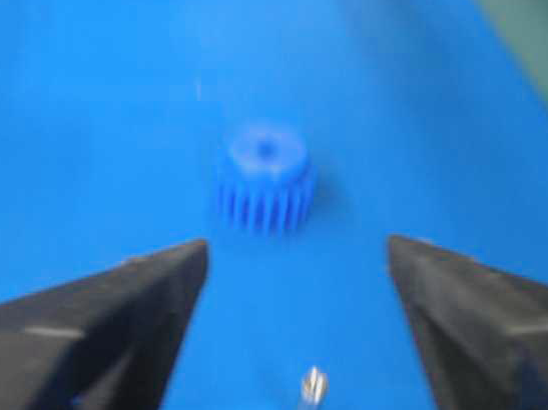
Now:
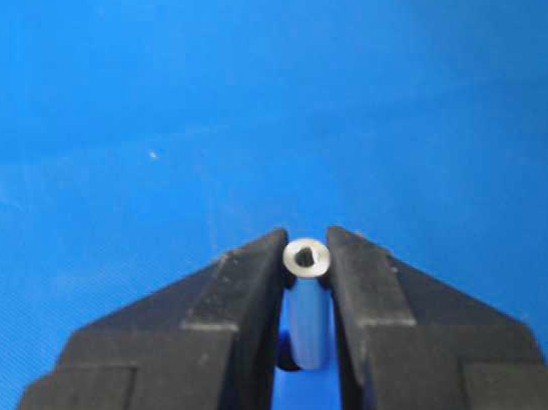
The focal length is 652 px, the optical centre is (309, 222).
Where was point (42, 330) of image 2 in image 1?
[147, 158]
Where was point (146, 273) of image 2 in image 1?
[207, 142]
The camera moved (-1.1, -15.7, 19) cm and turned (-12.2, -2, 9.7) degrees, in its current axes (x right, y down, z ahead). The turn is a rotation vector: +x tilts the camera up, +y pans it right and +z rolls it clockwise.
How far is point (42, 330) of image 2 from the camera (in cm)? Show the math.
Match in image 1: (147, 158)
Lens distortion: small
Without the rotation = (147, 158) rotated by (12.2, 2, -9.7) degrees = (144, 42)
Disparity in y = 42 - 330 = -288 px
Pixels from centre = 42 - 222 = -180 px
Depth = (focal length * move down - pixels from centre * move ahead) / disparity = (652 * (-15.7) - (-180) * 19) / (-288) = (-10236.4 - (-3420)) / (-288) = -6816.4 / (-288) = 23.7 cm
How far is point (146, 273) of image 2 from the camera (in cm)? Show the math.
Match in image 1: (207, 142)
Lens distortion: small
Without the rotation = (207, 142) rotated by (12.2, 2, -9.7) degrees = (201, 14)
Disparity in y = 14 - 273 = -259 px
Pixels from centre = 14 - 222 = -208 px
Depth = (focal length * move down - pixels from centre * move ahead) / disparity = (652 * (-15.7) - (-208) * 19) / (-259) = (-10236.4 - (-3952)) / (-259) = -6284.4 / (-259) = 24.3 cm
